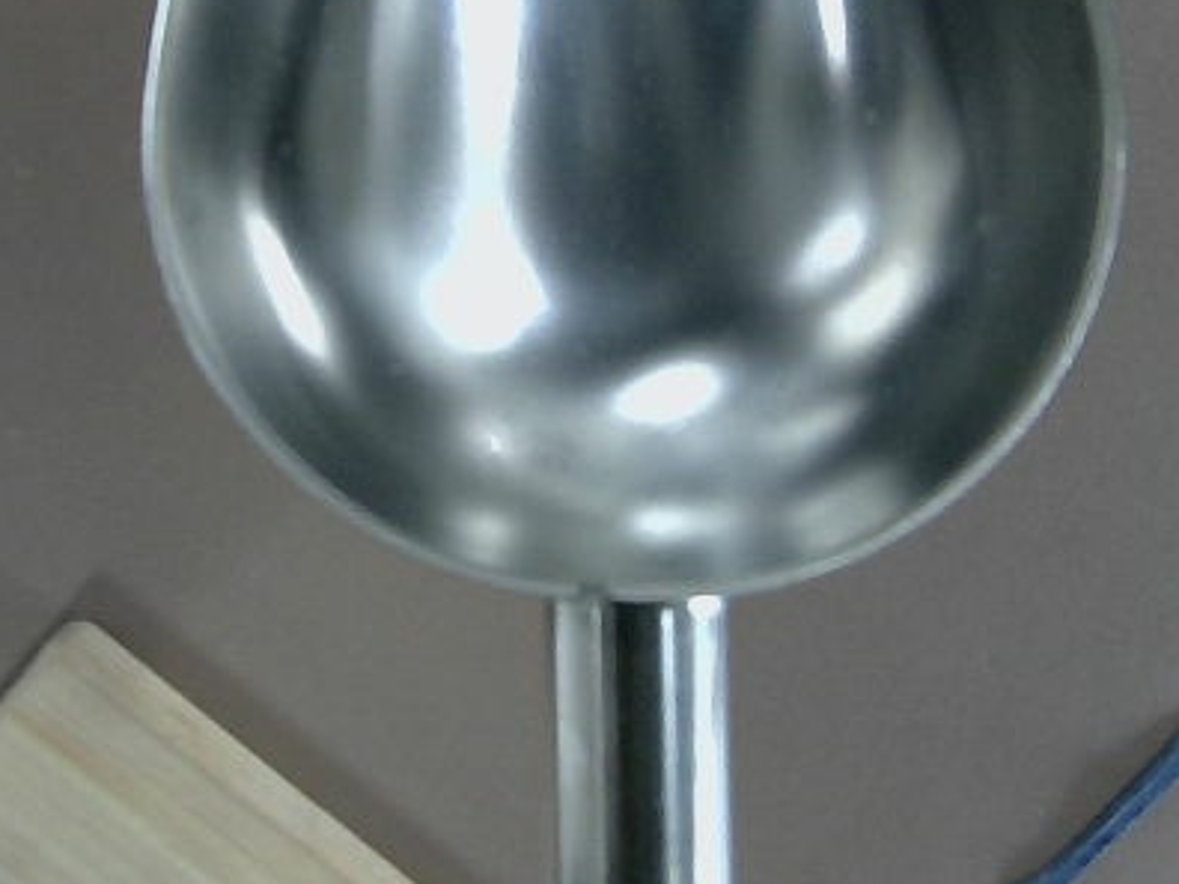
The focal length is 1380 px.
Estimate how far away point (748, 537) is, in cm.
12.7
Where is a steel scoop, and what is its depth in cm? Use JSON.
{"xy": [635, 84], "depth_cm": 14.1}
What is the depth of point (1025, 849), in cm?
30.3
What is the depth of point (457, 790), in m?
0.30
